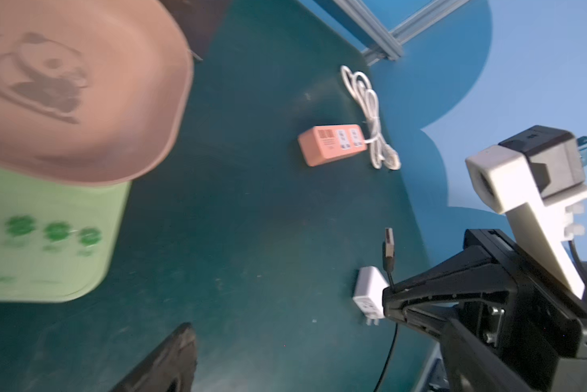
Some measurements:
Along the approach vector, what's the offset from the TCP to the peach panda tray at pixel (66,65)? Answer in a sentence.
Looking down the gripper's axis, the fingertips are behind the peach panda tray at pixel (66,65) by 11.1 centimeters.
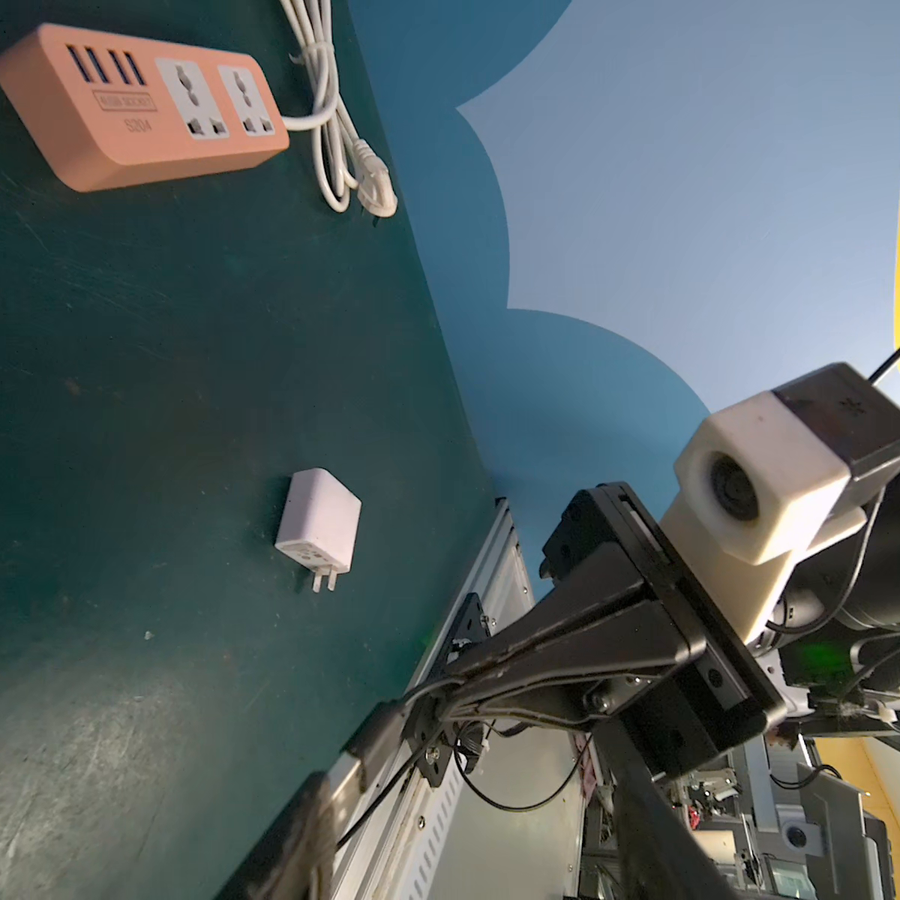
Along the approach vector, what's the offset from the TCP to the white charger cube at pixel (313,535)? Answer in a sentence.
Looking down the gripper's axis, the fingertips are behind the white charger cube at pixel (313,535) by 20.1 centimeters.
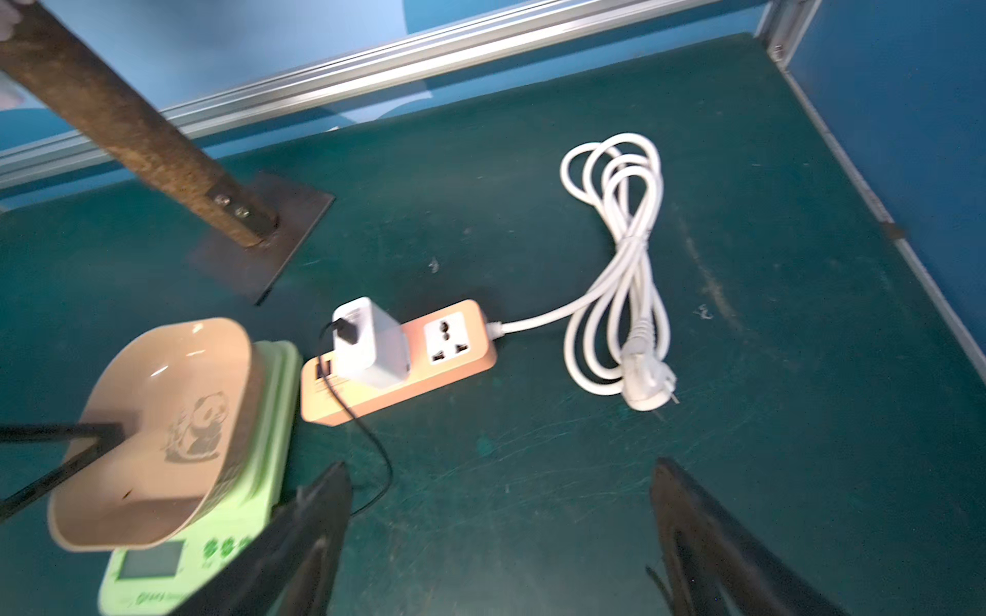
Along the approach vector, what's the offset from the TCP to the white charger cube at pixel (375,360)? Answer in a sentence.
Looking down the gripper's axis, the fingertips are behind the white charger cube at pixel (375,360) by 12.6 centimeters.
